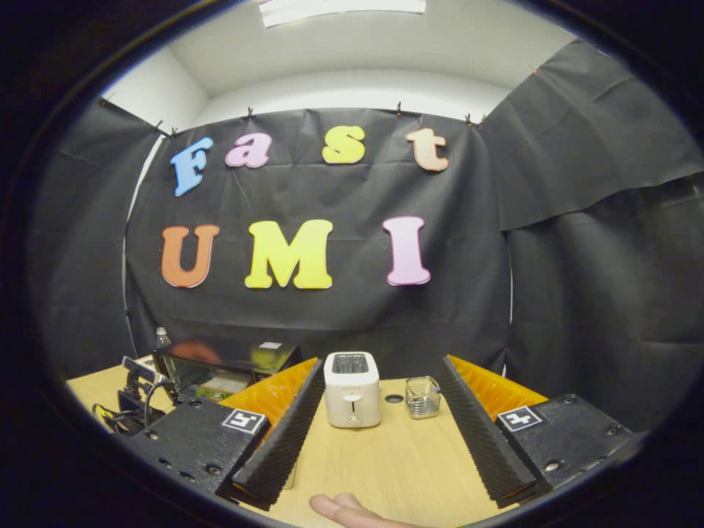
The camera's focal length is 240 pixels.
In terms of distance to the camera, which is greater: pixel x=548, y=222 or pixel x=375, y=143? Pixel x=375, y=143, I'd say.
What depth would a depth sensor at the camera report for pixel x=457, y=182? 90.9 centimetres or so.
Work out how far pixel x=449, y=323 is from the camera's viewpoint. Depth: 85.9 centimetres.
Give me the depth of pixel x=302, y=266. Roughly 89.5 centimetres from the viewpoint.
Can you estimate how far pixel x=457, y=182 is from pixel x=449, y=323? Just about 69.1 centimetres.
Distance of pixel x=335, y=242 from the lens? 91.1 centimetres from the camera.
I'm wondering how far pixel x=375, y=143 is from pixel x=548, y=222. Roughly 83.4 centimetres.
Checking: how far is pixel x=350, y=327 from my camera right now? Close to 86.1 centimetres.
